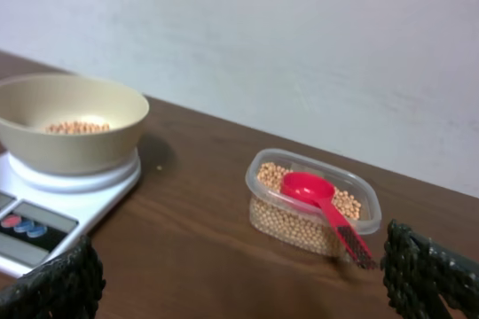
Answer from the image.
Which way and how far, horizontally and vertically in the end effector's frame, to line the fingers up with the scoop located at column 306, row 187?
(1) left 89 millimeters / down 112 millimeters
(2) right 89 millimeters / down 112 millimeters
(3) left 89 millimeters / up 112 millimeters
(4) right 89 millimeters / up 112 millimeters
2
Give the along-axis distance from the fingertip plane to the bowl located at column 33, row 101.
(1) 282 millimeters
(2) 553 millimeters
1
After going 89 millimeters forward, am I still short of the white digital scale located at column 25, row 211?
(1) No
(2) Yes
2
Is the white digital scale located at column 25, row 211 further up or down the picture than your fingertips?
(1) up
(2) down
1
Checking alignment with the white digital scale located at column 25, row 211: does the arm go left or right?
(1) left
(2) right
1
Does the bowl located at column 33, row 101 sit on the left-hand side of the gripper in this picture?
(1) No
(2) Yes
2
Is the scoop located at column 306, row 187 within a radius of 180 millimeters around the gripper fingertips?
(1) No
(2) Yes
1
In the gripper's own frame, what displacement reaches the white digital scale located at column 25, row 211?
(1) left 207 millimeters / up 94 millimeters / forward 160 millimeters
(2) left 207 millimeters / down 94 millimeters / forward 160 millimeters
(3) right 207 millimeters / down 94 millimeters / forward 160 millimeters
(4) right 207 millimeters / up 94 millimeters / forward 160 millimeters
2
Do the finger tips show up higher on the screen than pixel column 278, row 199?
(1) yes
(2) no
2
